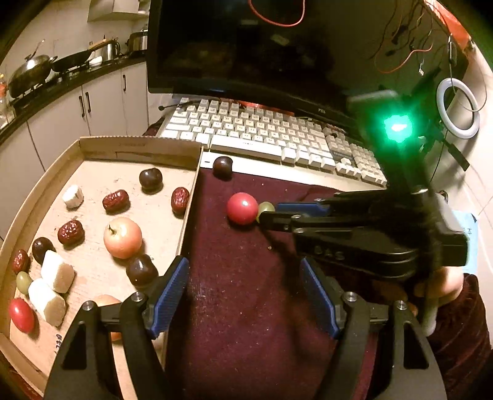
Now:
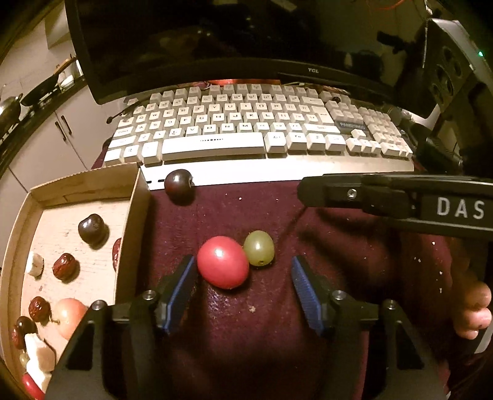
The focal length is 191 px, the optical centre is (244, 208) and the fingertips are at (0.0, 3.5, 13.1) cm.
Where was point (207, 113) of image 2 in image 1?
[244, 125]
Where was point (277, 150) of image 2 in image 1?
[289, 161]
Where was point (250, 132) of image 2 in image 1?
[273, 145]
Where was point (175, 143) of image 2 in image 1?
[221, 139]
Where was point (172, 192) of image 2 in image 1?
[219, 169]
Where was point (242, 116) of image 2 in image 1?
[268, 134]
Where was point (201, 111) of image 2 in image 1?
[240, 123]
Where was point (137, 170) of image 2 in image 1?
[201, 148]
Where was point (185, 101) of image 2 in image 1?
[228, 112]
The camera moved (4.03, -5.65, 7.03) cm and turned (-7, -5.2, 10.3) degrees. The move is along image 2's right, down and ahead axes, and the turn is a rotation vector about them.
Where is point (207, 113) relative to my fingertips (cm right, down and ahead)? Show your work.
Match in image 1: (244, 125)
Lens distortion: too large to triangulate
Depth ~ 20.0 cm
Right of the camera ~ -4.4 cm
Down from the camera ~ -11.1 cm
From the fingertips = (right, down, depth) - fingertips = (-4.4, -11.1, 20.0) - (0.0, 3.5, 13.1) = (-4.4, -14.6, 6.9) cm
Between the fingers? no
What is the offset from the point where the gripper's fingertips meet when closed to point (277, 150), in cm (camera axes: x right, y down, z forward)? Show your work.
Match in image 1: (289, 161)
Lens distortion: small
With the camera's turn undone = (289, 161) rotated by (7, 5.2, -10.3) degrees = (298, 124)
Disparity in y = 124 - 150 = -26 px
Pixels from centre = 124 - 208 = -84 px
Depth = (focal length * move down - pixels from centre * move ahead) / disparity = (191 * (-5.65) - (-84) * 7.03) / (-26) = (-1079.15 - (-590.52)) / (-26) = -488.63 / (-26) = 18.8 cm
Right of the camera ~ 3.4 cm
Down from the camera ~ -5.9 cm
From the fingertips = (right, down, depth) - fingertips = (3.4, -5.9, 18.8) - (0.0, 3.5, 13.1) = (3.4, -9.4, 5.7) cm
Between the fingers? no
